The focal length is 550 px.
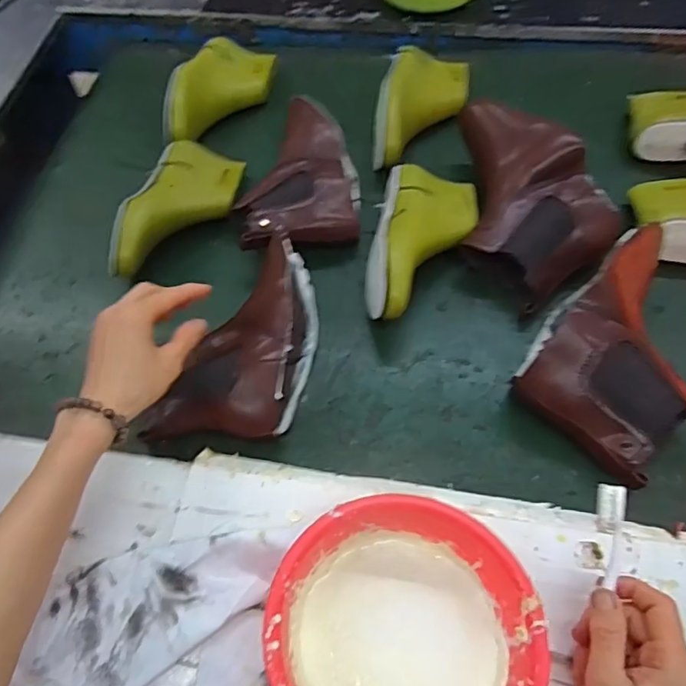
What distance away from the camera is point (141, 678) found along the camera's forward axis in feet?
1.312

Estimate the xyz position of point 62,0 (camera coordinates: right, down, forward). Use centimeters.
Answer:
(-47.9, -57.4, 96.9)

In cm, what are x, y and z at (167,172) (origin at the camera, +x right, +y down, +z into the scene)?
(-22.1, -20.9, 69.8)

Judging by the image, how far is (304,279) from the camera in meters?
0.669

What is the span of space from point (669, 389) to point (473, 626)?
0.281m

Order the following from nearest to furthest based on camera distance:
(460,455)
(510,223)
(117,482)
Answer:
(117,482) → (460,455) → (510,223)

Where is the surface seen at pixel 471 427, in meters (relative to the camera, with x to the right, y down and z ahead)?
(0.129, 0.089, 0.563)

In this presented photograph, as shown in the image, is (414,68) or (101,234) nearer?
(101,234)

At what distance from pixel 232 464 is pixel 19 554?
199mm

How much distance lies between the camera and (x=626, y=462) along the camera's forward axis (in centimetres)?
51.0

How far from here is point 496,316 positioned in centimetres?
64.5

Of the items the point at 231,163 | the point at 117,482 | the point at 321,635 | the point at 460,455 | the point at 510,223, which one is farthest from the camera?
the point at 231,163

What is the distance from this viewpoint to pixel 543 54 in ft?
3.064

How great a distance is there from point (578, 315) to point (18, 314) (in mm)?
634

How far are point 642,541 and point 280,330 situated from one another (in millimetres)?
371

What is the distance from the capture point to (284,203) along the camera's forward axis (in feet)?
2.216

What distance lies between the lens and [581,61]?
0.938 m

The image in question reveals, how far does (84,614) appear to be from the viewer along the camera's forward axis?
42.6cm

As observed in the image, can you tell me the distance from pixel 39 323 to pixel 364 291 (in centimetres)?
39.6

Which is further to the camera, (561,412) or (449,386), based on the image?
(449,386)

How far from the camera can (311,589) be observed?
0.426m

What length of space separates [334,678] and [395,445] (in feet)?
0.746

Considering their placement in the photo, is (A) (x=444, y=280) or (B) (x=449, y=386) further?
(A) (x=444, y=280)
